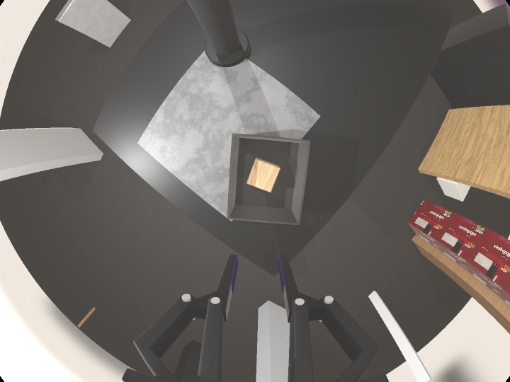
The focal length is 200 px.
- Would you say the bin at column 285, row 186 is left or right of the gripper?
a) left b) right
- b
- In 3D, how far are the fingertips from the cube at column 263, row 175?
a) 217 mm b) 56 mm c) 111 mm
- a
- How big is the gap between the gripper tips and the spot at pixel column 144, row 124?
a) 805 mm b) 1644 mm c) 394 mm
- c
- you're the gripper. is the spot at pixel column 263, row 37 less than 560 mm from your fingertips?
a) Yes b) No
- a
